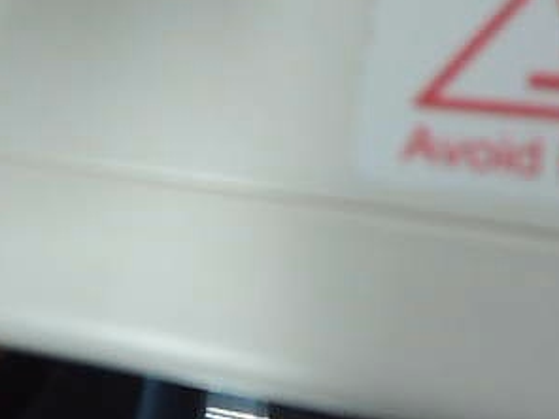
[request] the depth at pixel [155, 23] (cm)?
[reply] 5.9
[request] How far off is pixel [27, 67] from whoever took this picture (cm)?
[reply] 6.0
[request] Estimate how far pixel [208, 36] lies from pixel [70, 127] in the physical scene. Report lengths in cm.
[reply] 1.2
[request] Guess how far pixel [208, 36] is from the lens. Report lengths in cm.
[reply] 5.9
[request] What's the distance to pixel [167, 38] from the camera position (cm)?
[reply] 5.9
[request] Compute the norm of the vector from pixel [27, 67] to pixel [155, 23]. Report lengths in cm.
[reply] 1.0
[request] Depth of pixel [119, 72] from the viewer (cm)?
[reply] 5.9
